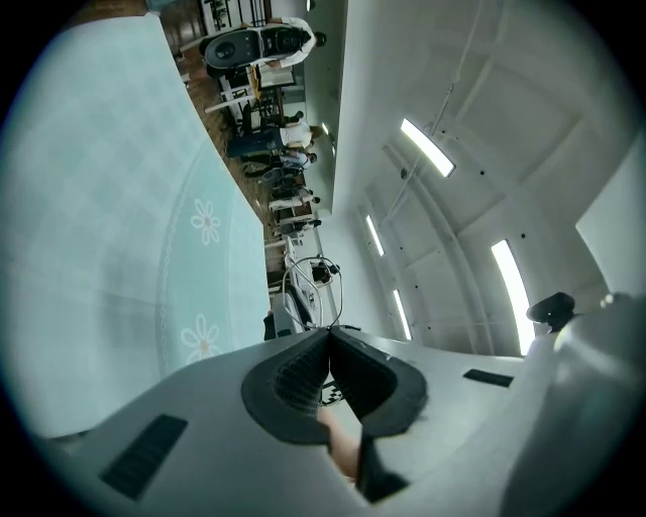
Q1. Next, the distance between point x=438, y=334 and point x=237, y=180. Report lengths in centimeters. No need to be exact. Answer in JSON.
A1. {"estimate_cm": 516}

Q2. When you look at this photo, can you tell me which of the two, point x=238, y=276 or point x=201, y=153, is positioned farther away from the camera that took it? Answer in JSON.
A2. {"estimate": "point x=238, y=276"}

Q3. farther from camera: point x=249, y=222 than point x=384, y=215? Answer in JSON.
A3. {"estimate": false}

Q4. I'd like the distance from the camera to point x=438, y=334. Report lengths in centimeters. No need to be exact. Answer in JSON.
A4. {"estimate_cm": 282}

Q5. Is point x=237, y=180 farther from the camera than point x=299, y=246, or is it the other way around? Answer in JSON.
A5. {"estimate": "point x=299, y=246"}

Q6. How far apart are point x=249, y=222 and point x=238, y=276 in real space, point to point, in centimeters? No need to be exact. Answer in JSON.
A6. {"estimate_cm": 37}

